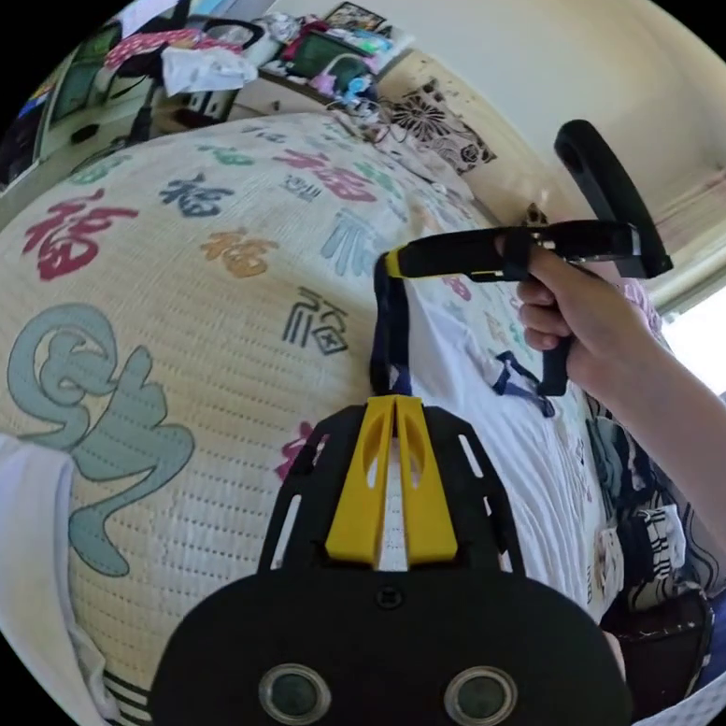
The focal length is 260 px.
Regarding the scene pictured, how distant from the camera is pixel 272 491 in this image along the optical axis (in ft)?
0.41

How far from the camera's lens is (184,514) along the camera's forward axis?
0.314ft

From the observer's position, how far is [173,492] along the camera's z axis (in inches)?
3.87

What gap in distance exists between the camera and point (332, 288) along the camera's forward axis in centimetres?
23.2

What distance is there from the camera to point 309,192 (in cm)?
30.9

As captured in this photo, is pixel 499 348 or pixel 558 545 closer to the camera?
pixel 558 545

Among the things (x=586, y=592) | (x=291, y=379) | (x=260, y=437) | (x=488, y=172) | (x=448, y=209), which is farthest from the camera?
(x=488, y=172)

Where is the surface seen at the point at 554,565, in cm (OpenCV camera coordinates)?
(24.4, 26.0, 21.3)

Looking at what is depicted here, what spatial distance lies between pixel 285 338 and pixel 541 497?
35.2 cm

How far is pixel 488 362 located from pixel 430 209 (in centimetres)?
47.5

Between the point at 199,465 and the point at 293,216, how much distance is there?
10.00 inches

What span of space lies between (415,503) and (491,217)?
1802mm

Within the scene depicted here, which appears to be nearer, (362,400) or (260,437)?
(260,437)

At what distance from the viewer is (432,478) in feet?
0.24

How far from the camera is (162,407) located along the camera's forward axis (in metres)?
0.12

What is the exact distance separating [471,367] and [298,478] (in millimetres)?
276

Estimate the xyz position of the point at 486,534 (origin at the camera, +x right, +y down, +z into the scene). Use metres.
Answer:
(0.032, 0.045, 0.054)

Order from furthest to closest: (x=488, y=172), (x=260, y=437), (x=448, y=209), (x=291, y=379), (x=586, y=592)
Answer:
(x=488, y=172)
(x=448, y=209)
(x=586, y=592)
(x=291, y=379)
(x=260, y=437)

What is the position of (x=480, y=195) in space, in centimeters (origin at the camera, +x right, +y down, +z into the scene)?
(67.2, -103.5, 131.8)

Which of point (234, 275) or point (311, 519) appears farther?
point (234, 275)

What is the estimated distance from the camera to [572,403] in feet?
1.94

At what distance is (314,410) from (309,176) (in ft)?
1.18

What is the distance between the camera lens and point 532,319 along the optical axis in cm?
15.1
